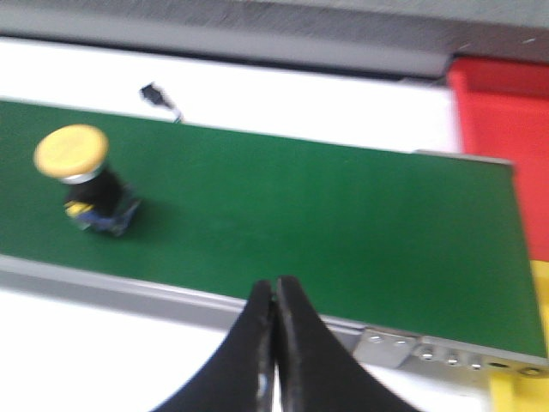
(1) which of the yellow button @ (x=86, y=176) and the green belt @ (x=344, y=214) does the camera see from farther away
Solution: the green belt
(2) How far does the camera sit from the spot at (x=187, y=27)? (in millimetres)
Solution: ~483 mm
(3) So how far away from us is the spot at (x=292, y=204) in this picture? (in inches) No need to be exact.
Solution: ~12 in
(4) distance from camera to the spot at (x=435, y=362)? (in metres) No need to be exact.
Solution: ~0.31 m
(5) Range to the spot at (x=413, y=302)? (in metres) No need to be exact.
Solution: ~0.27 m
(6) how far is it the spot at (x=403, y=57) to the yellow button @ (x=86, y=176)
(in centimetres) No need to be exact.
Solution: ~37 cm
